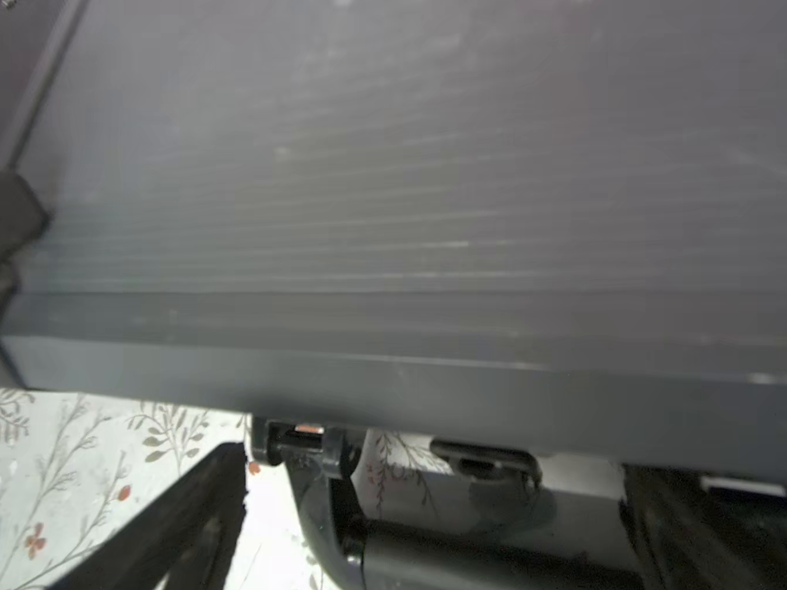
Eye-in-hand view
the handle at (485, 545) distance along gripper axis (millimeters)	9
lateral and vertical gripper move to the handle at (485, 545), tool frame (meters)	0.015 right and 0.047 down
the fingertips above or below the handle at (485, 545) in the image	above
